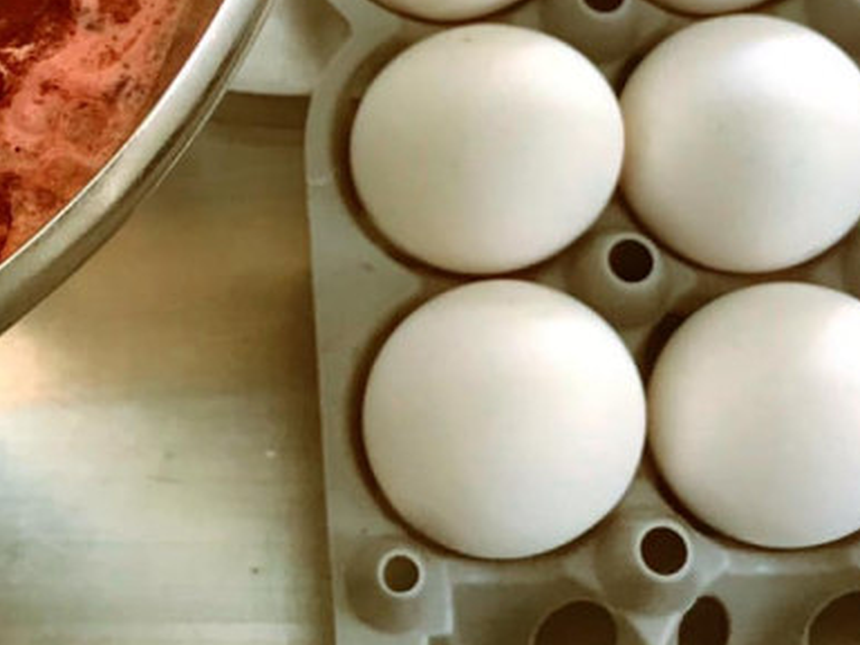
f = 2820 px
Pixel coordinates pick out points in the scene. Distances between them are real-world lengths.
From the point at x=269, y=216 to the point at x=563, y=348 it is 0.06 metres.
The camera is separated from the white egg at x=502, y=419 by 0.42 metres.
The distance between the lens and the point at x=227, y=592 is 0.44 metres.
By my estimate, the point at x=305, y=543 is 0.45 metres from the camera.
In the real scene, the white egg at x=502, y=419 and the point at x=305, y=543 are separated by 0.04 metres, point to point.
The distance from the camera to the point at x=563, y=348 comes out to 0.43 metres.
